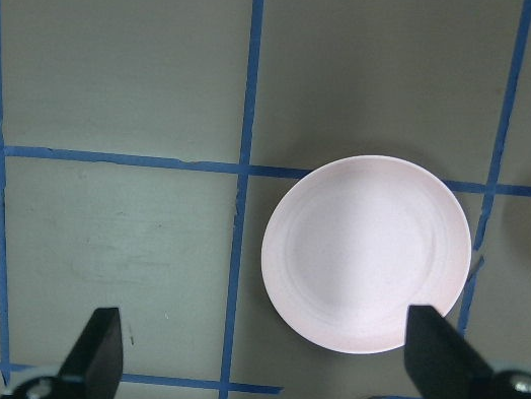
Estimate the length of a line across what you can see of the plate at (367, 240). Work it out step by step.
Real size ≈ 19.8 cm
Edges: (279, 314), (450, 190)
Size in pixels = √((450 − 279)² + (314 − 190)²) = 211 px
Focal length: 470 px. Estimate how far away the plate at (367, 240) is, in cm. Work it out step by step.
Depth = focal length × real size / size in pixels = 470 × 19.8 / 211 = 44.1 cm
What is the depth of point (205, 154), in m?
0.46
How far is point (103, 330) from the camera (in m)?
0.13
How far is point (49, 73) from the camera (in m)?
0.45
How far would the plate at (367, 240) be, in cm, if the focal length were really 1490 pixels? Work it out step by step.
Depth = focal length × real size / size in pixels = 1490 × 19.8 / 211 = 139.8 cm
